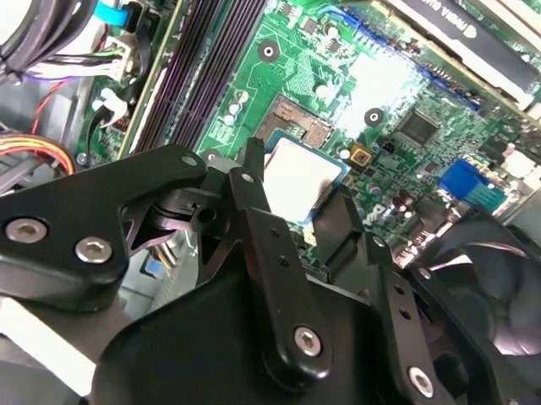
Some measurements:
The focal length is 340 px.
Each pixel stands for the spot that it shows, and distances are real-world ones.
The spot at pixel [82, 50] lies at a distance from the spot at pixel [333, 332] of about 210 mm.
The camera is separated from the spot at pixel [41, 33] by 127 mm.
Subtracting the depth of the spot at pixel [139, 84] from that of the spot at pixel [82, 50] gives 29 mm.
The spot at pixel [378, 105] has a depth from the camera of 203 mm.
